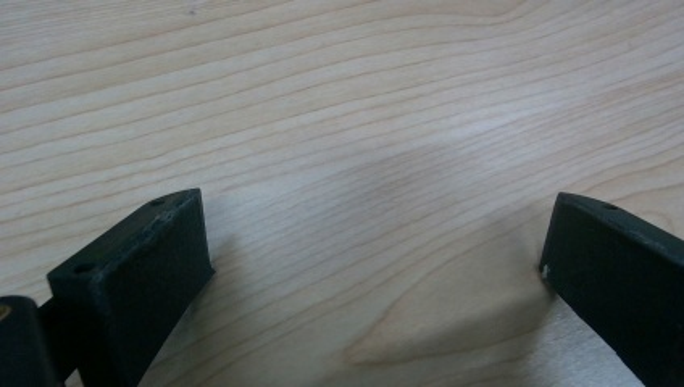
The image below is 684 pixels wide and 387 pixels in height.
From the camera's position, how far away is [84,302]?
0.054m

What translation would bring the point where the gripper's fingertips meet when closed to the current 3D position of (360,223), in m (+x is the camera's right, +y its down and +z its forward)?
(-0.004, 0.001, -0.009)

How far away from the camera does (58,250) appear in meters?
0.101

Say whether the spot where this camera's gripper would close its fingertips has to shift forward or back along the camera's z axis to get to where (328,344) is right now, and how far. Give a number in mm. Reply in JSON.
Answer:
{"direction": "back", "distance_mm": 23}

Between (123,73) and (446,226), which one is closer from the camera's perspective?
(446,226)

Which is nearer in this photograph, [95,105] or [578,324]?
[578,324]

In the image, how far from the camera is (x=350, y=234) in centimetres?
10.3

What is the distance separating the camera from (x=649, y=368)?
0.063m

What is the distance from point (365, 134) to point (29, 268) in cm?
10.7

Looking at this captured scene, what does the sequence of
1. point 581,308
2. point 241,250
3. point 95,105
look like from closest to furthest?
point 581,308
point 241,250
point 95,105

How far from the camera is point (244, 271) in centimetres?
9.8

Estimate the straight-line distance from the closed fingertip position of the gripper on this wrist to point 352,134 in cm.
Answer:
2.8

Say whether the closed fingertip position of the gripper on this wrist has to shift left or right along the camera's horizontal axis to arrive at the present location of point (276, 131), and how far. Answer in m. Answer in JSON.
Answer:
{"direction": "left", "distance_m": 0.032}

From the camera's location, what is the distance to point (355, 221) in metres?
0.104

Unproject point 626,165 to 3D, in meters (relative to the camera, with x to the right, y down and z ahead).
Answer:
(0.091, -0.009, 0.112)

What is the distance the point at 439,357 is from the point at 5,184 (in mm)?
140

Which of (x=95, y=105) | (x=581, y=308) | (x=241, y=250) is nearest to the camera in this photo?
(x=581, y=308)

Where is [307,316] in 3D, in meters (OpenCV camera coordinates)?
(-0.009, 0.033, 0.093)

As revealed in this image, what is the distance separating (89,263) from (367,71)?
0.343ft

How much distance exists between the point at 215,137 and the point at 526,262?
4.09 inches

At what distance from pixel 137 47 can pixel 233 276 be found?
0.331ft

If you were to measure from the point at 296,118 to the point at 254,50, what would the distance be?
0.121ft

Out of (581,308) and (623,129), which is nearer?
(581,308)

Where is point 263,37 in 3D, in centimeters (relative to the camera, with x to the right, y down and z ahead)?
(-3.1, -6.1, 13.7)

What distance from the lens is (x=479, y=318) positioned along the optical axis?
3.64 inches

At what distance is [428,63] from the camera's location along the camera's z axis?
0.428 ft

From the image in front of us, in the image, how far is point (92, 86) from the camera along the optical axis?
0.416 ft
